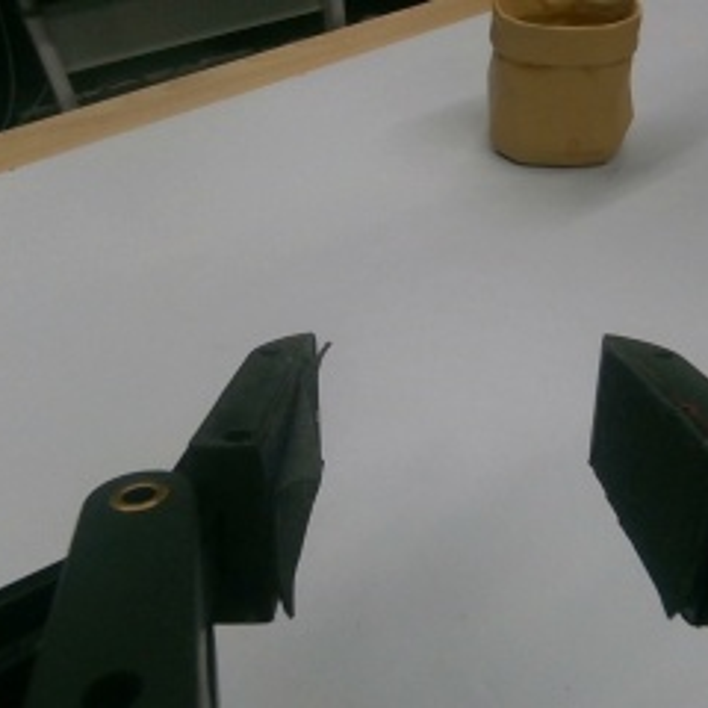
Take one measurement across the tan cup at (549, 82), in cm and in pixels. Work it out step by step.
Real size ~ 7.2 cm
Edges: (491, 82), (629, 82)
Size in the image = 629 - 491 = 138 px
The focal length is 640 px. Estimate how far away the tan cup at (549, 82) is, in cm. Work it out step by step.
Depth = focal length * real size / size in the image = 640 * 7.2 / 138 = 33.4 cm
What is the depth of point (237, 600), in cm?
7.9
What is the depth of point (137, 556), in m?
0.061
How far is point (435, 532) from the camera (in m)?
0.216
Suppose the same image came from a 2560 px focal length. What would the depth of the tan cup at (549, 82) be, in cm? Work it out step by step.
Depth = focal length * real size / size in the image = 2560 * 7.2 / 138 = 133.6 cm
